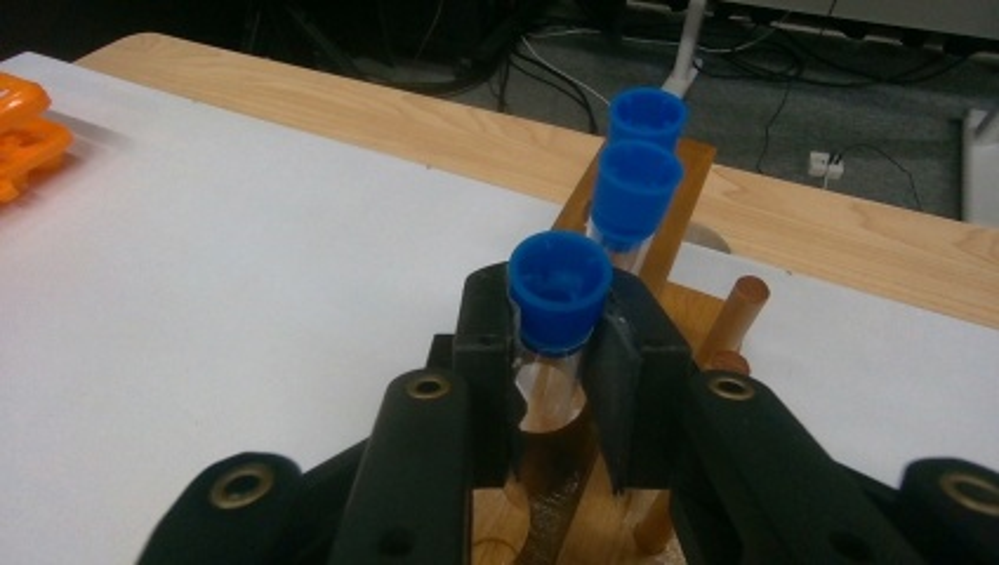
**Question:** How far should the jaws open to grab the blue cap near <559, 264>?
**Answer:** 1.5 centimetres

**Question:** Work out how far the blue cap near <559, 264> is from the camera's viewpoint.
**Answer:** 8.7 centimetres

